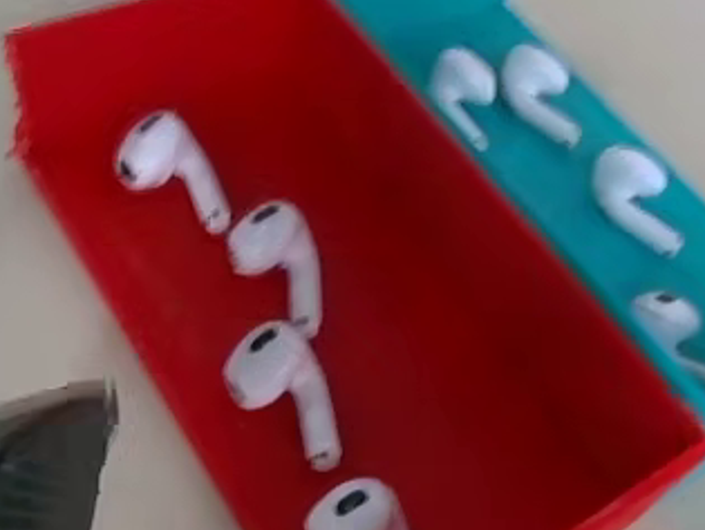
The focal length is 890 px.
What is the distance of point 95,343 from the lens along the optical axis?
0.244 m

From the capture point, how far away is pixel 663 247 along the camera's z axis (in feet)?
0.919

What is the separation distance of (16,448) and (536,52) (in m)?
0.281

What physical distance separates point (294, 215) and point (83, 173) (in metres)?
0.068

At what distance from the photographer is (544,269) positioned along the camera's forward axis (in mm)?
227

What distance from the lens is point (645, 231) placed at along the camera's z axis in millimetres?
282

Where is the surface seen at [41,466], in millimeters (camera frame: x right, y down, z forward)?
(-28, 18, 80)

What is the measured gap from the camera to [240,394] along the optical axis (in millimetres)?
223

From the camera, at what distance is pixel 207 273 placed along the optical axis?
0.257 m

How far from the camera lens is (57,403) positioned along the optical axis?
0.092 metres

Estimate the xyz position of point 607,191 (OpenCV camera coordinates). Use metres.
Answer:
(0.083, -0.024, 0.288)

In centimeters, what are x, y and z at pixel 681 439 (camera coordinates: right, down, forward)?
(7.6, 4.0, 19.8)

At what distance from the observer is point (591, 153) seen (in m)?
0.310

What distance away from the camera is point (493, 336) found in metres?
0.251

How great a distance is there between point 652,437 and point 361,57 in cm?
13.7

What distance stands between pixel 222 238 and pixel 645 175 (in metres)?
0.139

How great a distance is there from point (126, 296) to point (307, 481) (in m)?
0.076
